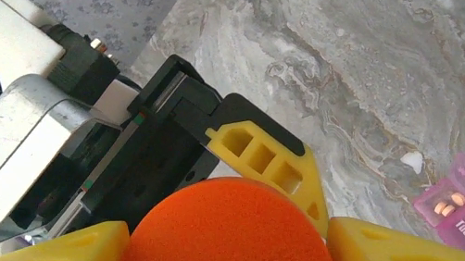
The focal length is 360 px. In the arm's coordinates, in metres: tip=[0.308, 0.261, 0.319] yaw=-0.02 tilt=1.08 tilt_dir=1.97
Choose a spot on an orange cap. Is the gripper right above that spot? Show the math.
Orange cap: pixel (229, 252)
Spot straight below the gripper: (229, 236)
Gap right in the picture ≈ 0.009 m
Gap up in the picture ≈ -0.006 m
Picture right, in the arm's axes = (cos(yaw), sin(yaw)) = (cos(-0.02), sin(-0.02)) = (1.000, -0.020)
Picture up, in the arm's axes = (-sin(yaw), cos(yaw)) = (0.020, 1.000)
Move = gap right × picture right + gap up × picture up = 0.009 × (1.000, -0.020) + (-0.006) × (0.020, 1.000) = (0.009, -0.006) m
New position = tip + move = (0.308, 0.261) + (0.009, -0.006) = (0.317, 0.255) m
Length of the move = √(0.009² + (-0.006)²) = 0.011 m
Lined up (within 0.02 m)? 0.011 < 0.02, so yes
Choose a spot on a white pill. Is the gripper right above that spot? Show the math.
White pill: pixel (410, 161)
Spot straight below the gripper: (229, 236)
Gap right in the picture ≈ -0.004 m
Gap up in the picture ≈ 0.097 m
Picture right, in the arm's axes = (cos(yaw), sin(yaw)) = (cos(-0.02), sin(-0.02)) = (1.000, -0.020)
Picture up, in the arm's axes = (-sin(yaw), cos(yaw)) = (0.020, 1.000)
Move = gap right × picture right + gap up × picture up = -0.004 × (1.000, -0.020) + 0.097 × (0.020, 1.000) = (-0.002, 0.097) m
New position = tip + move = (0.308, 0.261) + (-0.002, 0.097) = (0.306, 0.358) m
Length of the move = √((-0.002)² + 0.097²) = 0.097 m
Lined up (within 0.02 m)? 0.097 ≥ 0.02, so no
